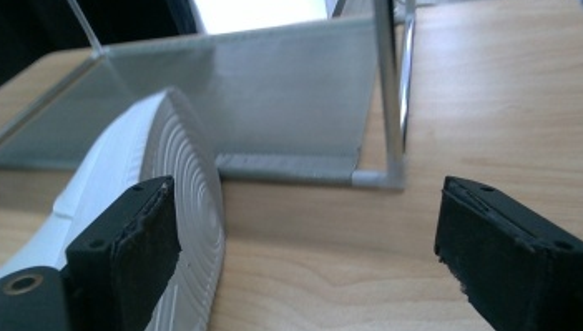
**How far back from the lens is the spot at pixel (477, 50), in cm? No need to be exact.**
The spot at pixel (477, 50) sits about 35 centimeters away.

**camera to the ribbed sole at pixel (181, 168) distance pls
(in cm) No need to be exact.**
It's roughly 20 centimeters from the lens.

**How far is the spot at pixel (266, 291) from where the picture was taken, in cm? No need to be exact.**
It's about 22 centimeters away.

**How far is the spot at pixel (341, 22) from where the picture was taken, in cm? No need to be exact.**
The spot at pixel (341, 22) sits about 45 centimeters away.

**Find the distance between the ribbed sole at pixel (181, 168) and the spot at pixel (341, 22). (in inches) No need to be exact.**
Approximately 13 inches.

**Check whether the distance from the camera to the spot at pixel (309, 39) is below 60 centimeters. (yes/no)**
yes

